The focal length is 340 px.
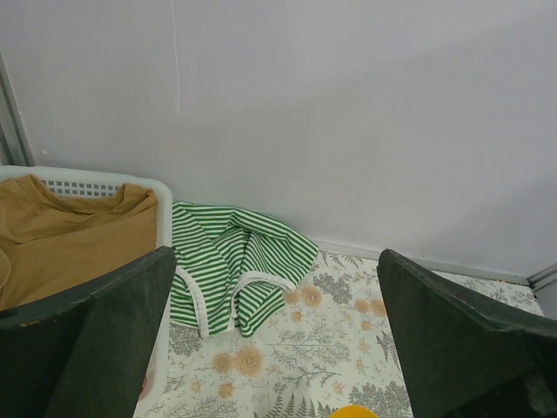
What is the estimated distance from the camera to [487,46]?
42.5cm

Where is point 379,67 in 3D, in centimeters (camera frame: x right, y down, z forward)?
(13.0, -19.3, 44.3)

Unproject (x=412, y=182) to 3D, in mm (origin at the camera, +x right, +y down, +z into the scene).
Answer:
(240, -57, 612)

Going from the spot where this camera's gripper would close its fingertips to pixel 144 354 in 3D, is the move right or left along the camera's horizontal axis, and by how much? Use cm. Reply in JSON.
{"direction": "left", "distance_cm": 4.5}

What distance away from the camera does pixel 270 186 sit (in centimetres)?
61.4

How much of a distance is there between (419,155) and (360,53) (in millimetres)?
215

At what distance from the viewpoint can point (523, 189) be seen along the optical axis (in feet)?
2.072

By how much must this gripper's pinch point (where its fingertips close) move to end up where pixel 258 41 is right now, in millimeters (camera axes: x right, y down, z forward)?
(-24, -230, 264)

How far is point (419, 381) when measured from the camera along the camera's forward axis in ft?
0.348

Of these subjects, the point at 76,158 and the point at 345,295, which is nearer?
the point at 76,158

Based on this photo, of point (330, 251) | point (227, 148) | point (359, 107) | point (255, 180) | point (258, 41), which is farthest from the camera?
point (330, 251)

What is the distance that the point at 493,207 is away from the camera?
2.209 feet

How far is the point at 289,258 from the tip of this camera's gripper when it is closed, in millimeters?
521

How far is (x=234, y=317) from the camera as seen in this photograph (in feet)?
1.798

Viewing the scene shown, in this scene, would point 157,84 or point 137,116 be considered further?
point 137,116

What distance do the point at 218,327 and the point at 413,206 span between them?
0.431 metres

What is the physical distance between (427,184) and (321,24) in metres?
0.351

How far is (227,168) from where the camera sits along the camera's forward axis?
0.577 meters

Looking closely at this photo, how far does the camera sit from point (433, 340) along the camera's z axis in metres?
0.097

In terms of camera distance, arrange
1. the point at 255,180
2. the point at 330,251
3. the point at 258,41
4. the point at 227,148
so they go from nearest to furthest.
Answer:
the point at 258,41
the point at 227,148
the point at 255,180
the point at 330,251

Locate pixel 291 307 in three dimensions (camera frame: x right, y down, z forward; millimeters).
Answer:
(19, 170, 613)

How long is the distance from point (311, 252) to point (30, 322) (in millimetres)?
615

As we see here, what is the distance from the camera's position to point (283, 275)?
634mm

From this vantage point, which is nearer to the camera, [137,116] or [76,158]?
[137,116]

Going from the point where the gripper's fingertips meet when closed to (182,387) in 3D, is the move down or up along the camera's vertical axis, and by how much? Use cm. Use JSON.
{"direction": "down", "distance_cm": 23.0}

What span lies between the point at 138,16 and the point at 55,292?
36.6cm

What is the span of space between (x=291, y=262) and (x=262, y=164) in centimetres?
20.5
